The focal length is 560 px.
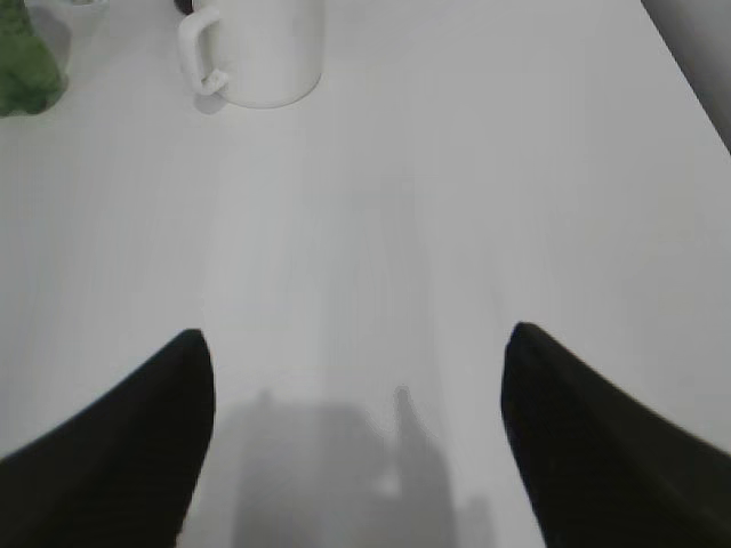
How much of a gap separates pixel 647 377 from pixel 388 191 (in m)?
0.176

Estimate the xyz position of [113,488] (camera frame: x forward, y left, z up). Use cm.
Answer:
(7.6, 3.4, -3.1)

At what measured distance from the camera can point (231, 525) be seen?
0.240m

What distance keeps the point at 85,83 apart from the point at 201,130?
10.5 centimetres

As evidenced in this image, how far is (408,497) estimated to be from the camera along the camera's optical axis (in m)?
0.249

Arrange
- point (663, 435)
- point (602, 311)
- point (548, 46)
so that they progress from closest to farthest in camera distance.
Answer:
point (663, 435) < point (602, 311) < point (548, 46)

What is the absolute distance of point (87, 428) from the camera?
80mm

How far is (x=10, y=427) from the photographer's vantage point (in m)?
0.259

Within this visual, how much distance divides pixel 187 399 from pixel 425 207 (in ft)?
0.844

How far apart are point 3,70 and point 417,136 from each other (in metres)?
0.270

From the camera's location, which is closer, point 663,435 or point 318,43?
point 663,435

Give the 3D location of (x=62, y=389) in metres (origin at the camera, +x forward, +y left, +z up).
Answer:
(0.270, 0.146, -0.065)

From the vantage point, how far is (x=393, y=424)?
0.875ft

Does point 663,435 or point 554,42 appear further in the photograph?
point 554,42

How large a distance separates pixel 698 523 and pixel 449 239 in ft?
0.897

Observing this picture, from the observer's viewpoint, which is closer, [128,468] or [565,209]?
[128,468]

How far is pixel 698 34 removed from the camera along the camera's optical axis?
480mm

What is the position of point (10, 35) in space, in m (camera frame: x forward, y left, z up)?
(0.353, 0.224, 0.136)

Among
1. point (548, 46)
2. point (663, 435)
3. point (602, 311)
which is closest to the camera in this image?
point (663, 435)

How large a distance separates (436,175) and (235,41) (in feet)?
0.498

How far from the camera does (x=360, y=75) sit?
1.370 ft

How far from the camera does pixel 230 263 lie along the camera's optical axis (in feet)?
1.035

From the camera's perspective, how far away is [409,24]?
457 millimetres
